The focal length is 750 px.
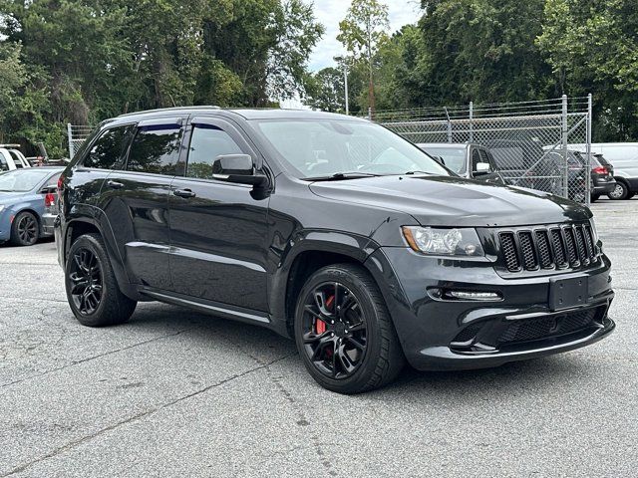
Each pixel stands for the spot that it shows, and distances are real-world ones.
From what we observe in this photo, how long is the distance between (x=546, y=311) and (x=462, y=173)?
7.93 m

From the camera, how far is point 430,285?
4.09 meters

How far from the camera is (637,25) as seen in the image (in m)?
29.2

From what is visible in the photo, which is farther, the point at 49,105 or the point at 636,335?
the point at 49,105

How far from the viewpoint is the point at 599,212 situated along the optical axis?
715 inches

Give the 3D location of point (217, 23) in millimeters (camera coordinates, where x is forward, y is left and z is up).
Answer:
(48000, 6471, 13803)

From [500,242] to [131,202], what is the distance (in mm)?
3145

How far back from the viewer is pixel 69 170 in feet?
23.0

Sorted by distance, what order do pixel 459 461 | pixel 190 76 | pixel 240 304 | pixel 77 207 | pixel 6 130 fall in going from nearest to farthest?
pixel 459 461
pixel 240 304
pixel 77 207
pixel 6 130
pixel 190 76

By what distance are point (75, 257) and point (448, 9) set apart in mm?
37949

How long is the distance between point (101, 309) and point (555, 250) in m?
3.88

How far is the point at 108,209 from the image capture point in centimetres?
628

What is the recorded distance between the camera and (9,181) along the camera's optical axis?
15094 mm

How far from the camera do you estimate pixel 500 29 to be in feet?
126

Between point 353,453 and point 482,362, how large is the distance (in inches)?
38.2

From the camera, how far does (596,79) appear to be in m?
31.2

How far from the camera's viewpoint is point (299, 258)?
15.6ft

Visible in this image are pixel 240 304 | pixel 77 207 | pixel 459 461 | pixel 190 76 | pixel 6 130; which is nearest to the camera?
pixel 459 461

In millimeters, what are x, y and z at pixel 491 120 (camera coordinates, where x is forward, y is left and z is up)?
(18234, -4202, 2870)

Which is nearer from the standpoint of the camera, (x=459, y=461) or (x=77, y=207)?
(x=459, y=461)

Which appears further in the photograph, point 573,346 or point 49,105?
point 49,105

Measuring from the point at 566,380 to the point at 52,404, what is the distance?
3.14 meters

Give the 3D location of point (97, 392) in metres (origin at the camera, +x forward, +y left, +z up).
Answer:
(4.69, 1.39, -0.96)
